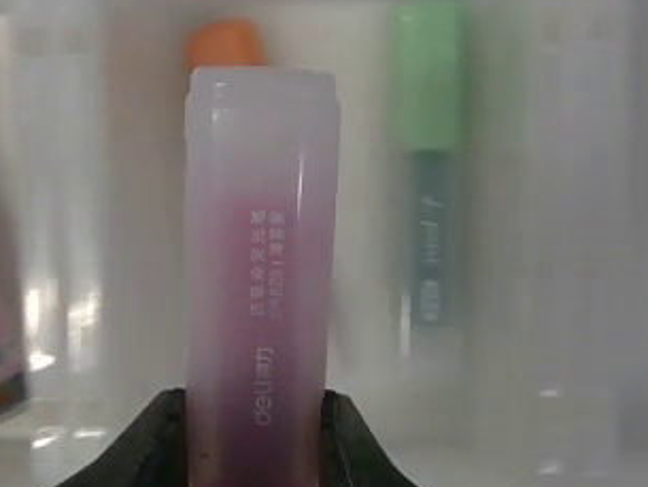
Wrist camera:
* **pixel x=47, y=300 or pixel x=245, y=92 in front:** pixel x=245, y=92
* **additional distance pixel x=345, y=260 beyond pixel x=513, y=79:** 5.2 cm
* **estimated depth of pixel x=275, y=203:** 12.8 cm
